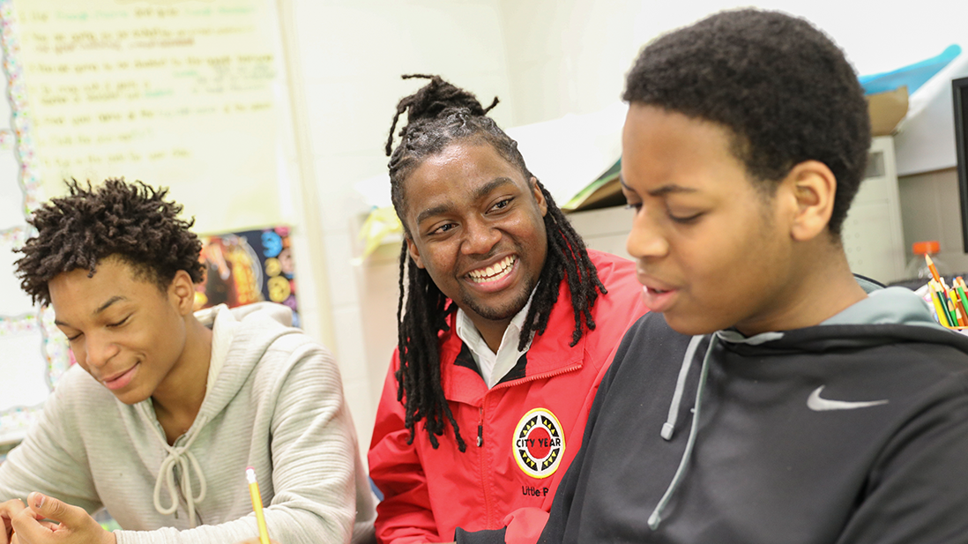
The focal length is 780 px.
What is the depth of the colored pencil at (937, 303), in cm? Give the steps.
Edges: (931, 280), (946, 327)
Physical size across the line of sight ≈ 6.4 cm
Apparent size = sqrt((946 - 931)^2 + (327 - 280)^2) = 49 px
Depth = focal length * physical size / apparent size = 780 * 6.4 / 49 = 101.9 cm
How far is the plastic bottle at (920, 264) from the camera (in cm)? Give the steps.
Edges: (906, 272), (951, 273)
Physical size across the line of sight ≈ 8.3 cm
Apparent size = sqrt((951 - 906)^2 + (273 - 272)^2) = 45 px
Depth = focal length * physical size / apparent size = 780 * 8.3 / 45 = 143.9 cm
